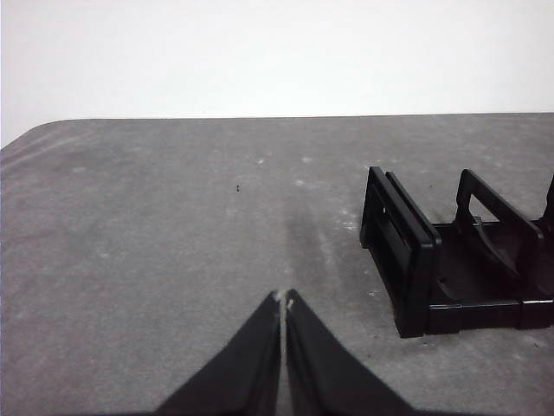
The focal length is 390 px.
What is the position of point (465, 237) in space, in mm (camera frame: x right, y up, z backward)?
(164, -26, -356)

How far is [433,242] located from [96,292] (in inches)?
10.04

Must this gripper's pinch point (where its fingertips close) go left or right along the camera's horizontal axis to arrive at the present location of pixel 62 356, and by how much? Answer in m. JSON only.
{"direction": "left", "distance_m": 0.147}

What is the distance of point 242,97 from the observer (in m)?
0.700

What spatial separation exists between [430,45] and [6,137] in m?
0.769

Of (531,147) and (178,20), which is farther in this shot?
(178,20)

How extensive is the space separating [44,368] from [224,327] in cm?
11.6

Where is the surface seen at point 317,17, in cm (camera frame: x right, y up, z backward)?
(5.5, 31.1, -64.4)

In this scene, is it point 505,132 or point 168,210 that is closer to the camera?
point 168,210

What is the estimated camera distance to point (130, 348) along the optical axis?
266 millimetres

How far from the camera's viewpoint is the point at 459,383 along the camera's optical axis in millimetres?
244

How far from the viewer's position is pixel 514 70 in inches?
27.59

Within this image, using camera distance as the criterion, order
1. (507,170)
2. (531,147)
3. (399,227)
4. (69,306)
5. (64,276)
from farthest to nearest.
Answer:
(531,147), (507,170), (64,276), (69,306), (399,227)

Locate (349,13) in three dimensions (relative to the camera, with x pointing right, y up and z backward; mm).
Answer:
(107, 318, -644)

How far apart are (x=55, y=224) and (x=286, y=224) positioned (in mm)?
235

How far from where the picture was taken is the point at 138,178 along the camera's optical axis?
0.498 meters

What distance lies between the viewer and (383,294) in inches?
12.30

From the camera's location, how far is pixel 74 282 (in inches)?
12.81

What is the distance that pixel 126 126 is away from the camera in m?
0.669

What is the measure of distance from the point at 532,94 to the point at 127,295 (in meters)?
0.764

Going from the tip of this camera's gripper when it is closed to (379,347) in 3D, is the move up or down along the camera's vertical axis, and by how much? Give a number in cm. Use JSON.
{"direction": "down", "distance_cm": 6.5}

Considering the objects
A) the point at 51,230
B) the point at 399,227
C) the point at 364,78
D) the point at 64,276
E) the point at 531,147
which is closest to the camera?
the point at 399,227

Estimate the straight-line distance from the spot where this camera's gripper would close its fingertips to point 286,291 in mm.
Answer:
196

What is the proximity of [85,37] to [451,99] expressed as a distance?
639 millimetres

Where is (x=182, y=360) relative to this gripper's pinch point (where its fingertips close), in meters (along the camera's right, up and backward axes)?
(-0.067, -0.070, -0.135)

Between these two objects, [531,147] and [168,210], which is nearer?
[168,210]

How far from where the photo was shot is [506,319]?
10.98 inches
